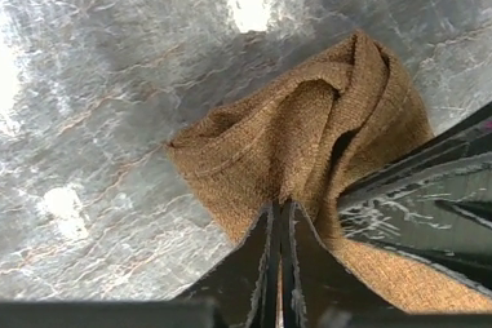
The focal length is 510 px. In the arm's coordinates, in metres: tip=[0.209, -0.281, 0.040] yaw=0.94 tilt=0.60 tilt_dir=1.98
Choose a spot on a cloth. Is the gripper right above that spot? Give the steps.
Cloth: at (345, 114)
Spot straight below the gripper: (253, 174)
Error right in the image ~ 0.020 m
Error up in the image ~ 0.028 m
Image right, in the arm's axes = (cos(yaw), sin(yaw)) = (cos(0.94), sin(0.94)) = (0.590, 0.808)
Image up, in the arm's axes = (-sin(yaw), cos(yaw)) = (-0.808, 0.590)
Move = error right * image right + error up * image up = 0.020 * (0.590, 0.808) + 0.028 * (-0.808, 0.590) = (-0.011, 0.033) m
Target = tip + move = (0.209, -0.281) + (-0.011, 0.033) = (0.198, -0.248) m
Length of the move = sqrt((-0.011)**2 + 0.033**2) = 0.035 m
Lined up (within 0.02 m)? 0.035 >= 0.02, so no
